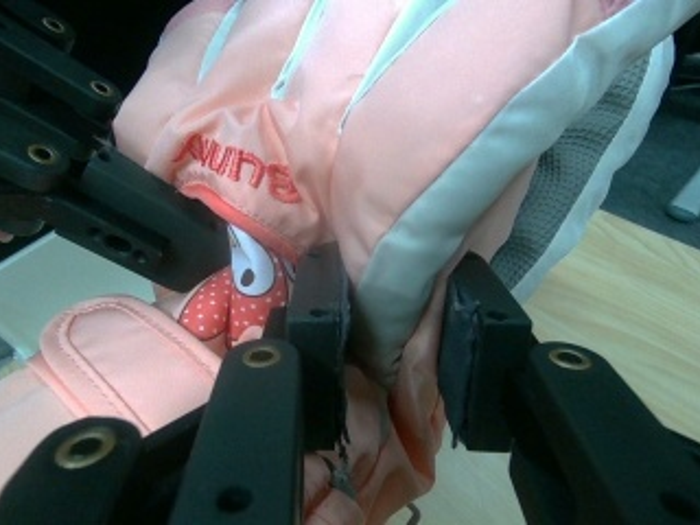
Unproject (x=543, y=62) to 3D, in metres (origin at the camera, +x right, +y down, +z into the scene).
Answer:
(0.027, -0.028, 0.066)

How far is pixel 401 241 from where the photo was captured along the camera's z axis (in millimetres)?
73

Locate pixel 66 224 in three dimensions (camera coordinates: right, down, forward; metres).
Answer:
(-0.062, -0.008, 0.102)

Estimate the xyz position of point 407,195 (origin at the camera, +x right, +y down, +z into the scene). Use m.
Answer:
(0.009, -0.010, 0.071)

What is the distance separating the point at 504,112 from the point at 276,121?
4.0cm

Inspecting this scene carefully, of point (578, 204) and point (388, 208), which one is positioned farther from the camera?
point (578, 204)

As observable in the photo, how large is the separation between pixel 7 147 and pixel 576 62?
9.7 centimetres

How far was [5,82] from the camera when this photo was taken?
114 mm

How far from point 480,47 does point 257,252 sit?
50 millimetres

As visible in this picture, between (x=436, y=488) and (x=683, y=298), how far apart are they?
0.265 meters

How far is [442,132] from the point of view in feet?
0.228

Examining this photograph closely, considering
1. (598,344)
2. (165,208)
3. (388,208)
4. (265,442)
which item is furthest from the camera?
(598,344)

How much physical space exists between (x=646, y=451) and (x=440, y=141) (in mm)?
46

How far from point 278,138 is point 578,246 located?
0.427 meters

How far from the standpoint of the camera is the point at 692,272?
417mm

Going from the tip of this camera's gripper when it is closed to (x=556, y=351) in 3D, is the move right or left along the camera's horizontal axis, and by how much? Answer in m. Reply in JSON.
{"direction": "right", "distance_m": 0.024}

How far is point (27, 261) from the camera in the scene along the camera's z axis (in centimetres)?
30.1

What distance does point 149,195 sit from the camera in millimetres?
93

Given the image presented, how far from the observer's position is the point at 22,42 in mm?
109

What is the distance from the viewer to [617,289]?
0.412m

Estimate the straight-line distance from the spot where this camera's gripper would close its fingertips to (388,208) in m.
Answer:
0.042

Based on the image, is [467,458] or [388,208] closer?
[388,208]

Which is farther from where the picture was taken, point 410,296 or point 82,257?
point 82,257

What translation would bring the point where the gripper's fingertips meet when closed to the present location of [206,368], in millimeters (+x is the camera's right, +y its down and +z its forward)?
(-31, 12, -31)

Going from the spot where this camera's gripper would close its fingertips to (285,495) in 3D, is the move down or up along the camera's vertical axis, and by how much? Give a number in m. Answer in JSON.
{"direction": "down", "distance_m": 0.017}

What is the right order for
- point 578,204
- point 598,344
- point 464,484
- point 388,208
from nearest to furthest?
1. point 388,208
2. point 578,204
3. point 464,484
4. point 598,344

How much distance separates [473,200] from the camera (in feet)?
0.232
